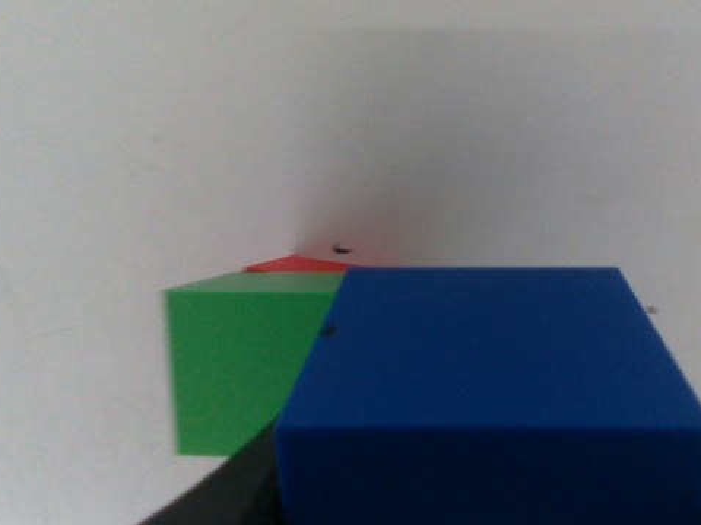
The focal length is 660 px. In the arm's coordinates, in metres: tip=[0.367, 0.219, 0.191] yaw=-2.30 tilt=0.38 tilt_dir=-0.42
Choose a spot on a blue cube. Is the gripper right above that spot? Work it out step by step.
Blue cube: pixel (495, 407)
Where the gripper would land: (476, 443)
Gap right in the image ≈ 0.006 m
Gap up in the image ≈ 0.015 m
Image right, in the arm's axes = (cos(yaw), sin(yaw)) = (cos(-2.30), sin(-2.30)) = (-0.666, -0.746)
Image up, in the arm's axes = (-sin(yaw), cos(yaw)) = (0.746, -0.666)
Move = gap right × image right + gap up × image up = 0.006 × (-0.666, -0.746) + 0.015 × (0.746, -0.666) = (0.007, -0.014) m
Goal = tip + move = (0.367, 0.219) + (0.007, -0.014) = (0.374, 0.205) m
Distance to move = √(0.007² + (-0.014)²) = 0.016 m
Lined up (within 0.02 m)? 0.016 < 0.02, so yes
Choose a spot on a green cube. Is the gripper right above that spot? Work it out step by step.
Green cube: pixel (246, 315)
Where the gripper would land: (476, 443)
Gap right in the image ≈ -0.065 m
Gap up in the image ≈ 0.019 m
Image right, in the arm's axes = (cos(yaw), sin(yaw)) = (cos(-2.30), sin(-2.30)) = (-0.666, -0.746)
Image up, in the arm's axes = (-sin(yaw), cos(yaw)) = (0.746, -0.666)
Move = gap right × image right + gap up × image up = -0.065 × (-0.666, -0.746) + 0.019 × (0.746, -0.666) = (0.057, 0.036) m
Goal = tip + move = (0.367, 0.219) + (0.057, 0.036) = (0.424, 0.255) m
Distance to move = √(0.057² + 0.036²) = 0.067 m
Lined up (within 0.02 m)? 0.067 ≥ 0.02, so no
